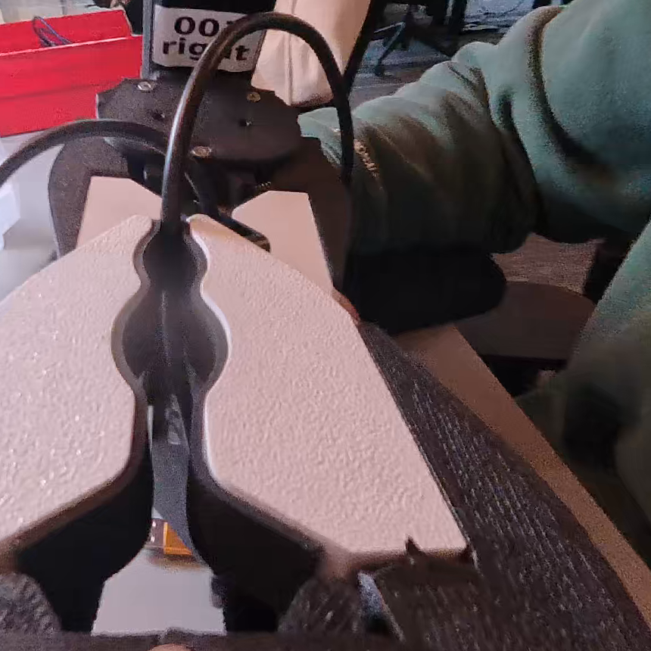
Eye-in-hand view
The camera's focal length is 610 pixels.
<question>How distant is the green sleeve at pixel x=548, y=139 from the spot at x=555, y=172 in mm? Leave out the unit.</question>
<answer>21</answer>
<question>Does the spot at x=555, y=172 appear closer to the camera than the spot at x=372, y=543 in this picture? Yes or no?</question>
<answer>No</answer>
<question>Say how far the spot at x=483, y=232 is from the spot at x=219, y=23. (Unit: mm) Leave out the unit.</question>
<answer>271</answer>
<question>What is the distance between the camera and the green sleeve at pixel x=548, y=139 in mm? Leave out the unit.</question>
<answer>396</answer>
